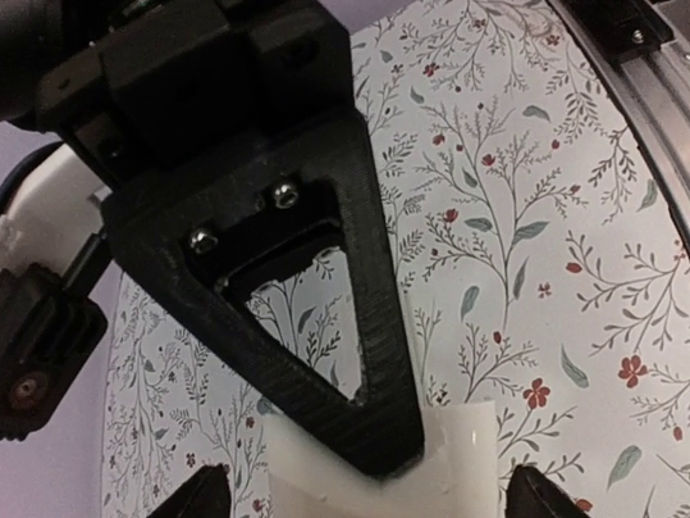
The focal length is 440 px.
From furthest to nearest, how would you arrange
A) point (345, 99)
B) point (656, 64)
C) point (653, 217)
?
point (656, 64)
point (653, 217)
point (345, 99)

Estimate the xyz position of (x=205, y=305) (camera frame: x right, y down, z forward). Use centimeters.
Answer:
(-3.0, 1.0, 9.1)

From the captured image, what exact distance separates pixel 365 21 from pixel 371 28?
0.123 ft

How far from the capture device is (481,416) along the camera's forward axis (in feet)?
0.29

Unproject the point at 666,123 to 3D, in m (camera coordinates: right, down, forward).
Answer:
(0.237, -0.102, 0.253)

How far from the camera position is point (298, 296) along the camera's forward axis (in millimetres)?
402

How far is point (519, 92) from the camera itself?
343 mm

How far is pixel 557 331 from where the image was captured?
256mm

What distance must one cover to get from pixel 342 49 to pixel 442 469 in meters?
0.09

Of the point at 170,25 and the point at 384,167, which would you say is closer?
the point at 170,25

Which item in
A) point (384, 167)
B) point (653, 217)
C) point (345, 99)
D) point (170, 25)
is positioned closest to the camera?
point (170, 25)

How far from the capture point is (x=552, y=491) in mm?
75

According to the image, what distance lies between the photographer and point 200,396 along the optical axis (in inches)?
17.07

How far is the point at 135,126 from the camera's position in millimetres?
81

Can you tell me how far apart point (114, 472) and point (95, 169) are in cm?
56.5

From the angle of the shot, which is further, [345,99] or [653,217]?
[653,217]

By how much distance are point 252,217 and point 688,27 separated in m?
0.40

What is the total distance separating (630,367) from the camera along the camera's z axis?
0.22 meters

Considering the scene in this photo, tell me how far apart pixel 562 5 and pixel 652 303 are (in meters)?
0.31

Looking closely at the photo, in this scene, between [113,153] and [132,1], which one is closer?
[113,153]

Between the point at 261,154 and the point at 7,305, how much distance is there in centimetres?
8.1

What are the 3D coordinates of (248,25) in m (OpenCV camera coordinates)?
(-0.020, -0.048, 0.079)

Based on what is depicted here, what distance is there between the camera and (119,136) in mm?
85
